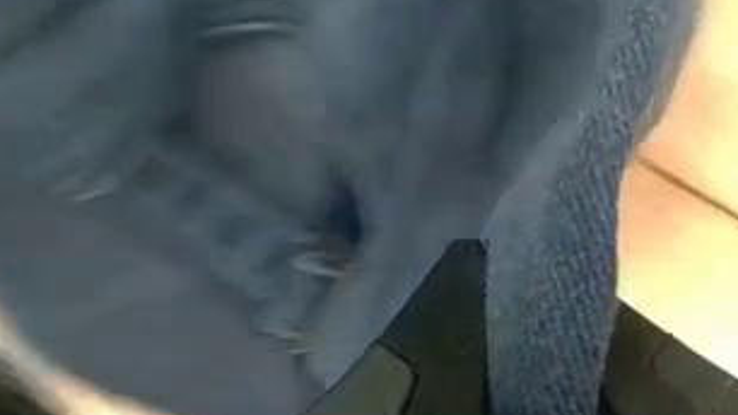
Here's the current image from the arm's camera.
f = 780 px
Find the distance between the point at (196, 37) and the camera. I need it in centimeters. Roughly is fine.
20 cm from the camera.

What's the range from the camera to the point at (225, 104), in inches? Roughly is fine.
Somewhere near 8 in.

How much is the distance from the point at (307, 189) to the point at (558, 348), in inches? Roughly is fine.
Roughly 5 in in a straight line.

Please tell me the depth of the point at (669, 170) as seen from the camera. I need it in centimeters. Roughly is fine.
The depth is 16 cm.

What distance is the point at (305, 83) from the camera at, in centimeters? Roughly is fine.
Roughly 18 cm from the viewpoint.

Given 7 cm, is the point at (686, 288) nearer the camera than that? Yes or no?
no

